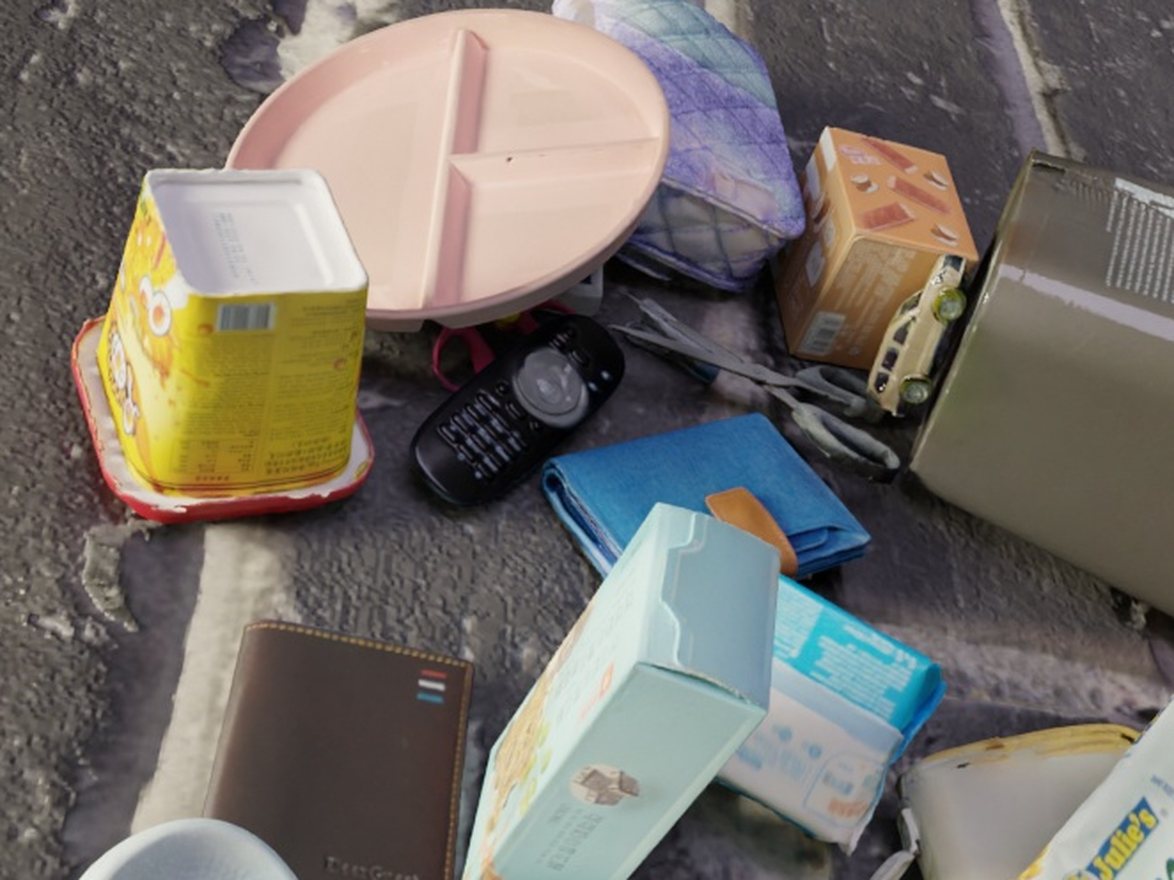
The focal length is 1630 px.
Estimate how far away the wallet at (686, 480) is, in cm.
78.1
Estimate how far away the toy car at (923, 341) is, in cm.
86.5
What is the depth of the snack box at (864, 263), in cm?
91.8
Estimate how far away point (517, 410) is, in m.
0.770
